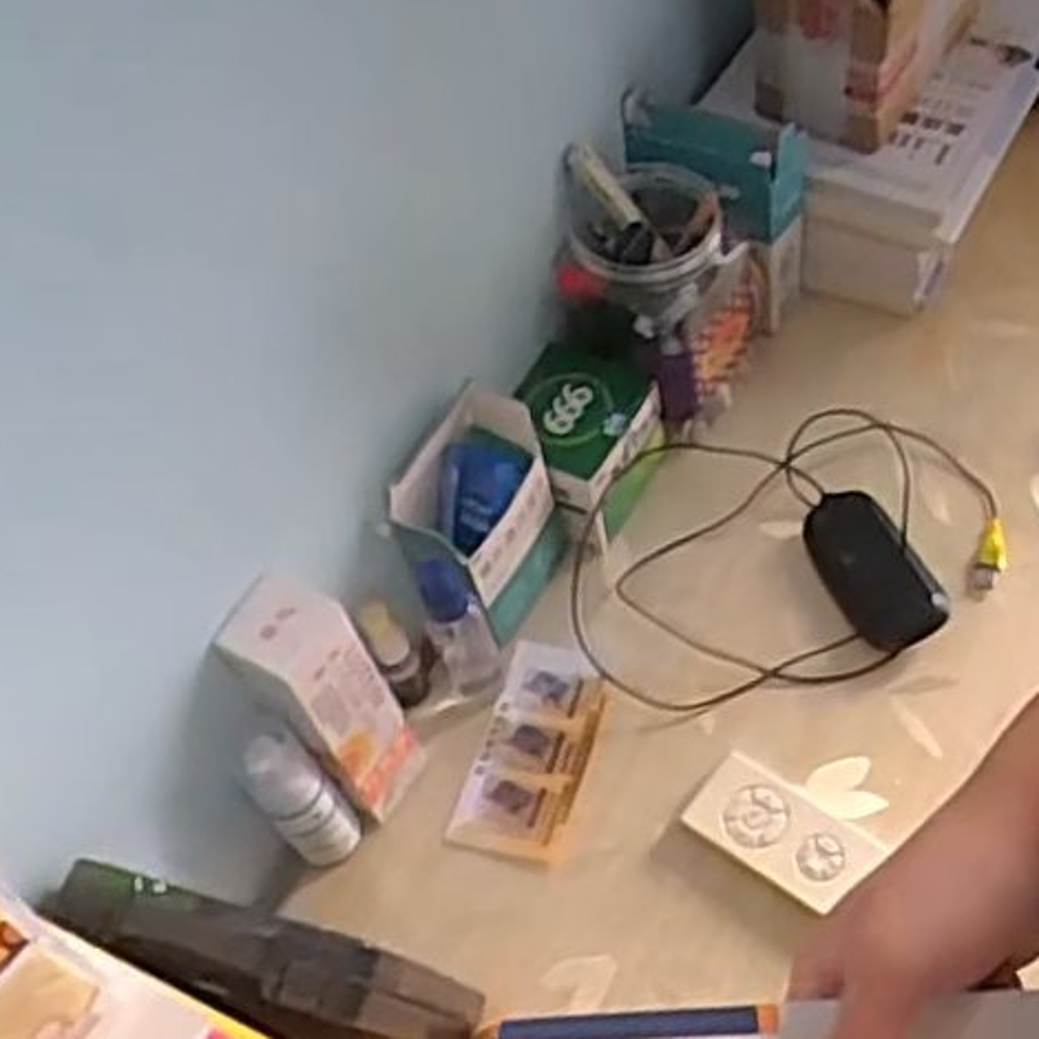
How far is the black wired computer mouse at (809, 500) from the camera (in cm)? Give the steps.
Endpoints: (569, 606), (1000, 510)
Physical size ≈ 26.5 cm
Size in pixels = √((1000 − 569)² + (606 − 510)²) = 442 px
Focal length ≈ 1370 px
Depth = focal length × physical size ÷ size in pixels = 1370 × 26.5 ÷ 442 = 82.1 cm
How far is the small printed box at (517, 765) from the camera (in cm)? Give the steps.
Endpoints: (573, 650), (496, 855)
Physical size ≈ 12.5 cm
Size in pixels = √((573 − 496)² + (855 − 650)²) = 219 px
Depth = focal length × physical size ÷ size in pixels = 1370 × 12.5 ÷ 219 = 78.2 cm
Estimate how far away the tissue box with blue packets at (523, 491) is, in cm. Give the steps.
Endpoints: (529, 412), (414, 589)
Physical size ≈ 12.2 cm
Size in pixels = √((529 − 414)² + (589 − 412)²) = 211 px
Depth = focal length × physical size ÷ size in pixels = 1370 × 12.2 ÷ 211 = 79.2 cm
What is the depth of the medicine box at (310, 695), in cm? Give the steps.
Endpoints: (244, 594), (414, 777)
Physical size ≈ 12.7 cm
Size in pixels = √((414 − 244)² + (777 − 594)²) = 250 px
Depth = focal length × physical size ÷ size in pixels = 1370 × 12.7 ÷ 250 = 69.6 cm
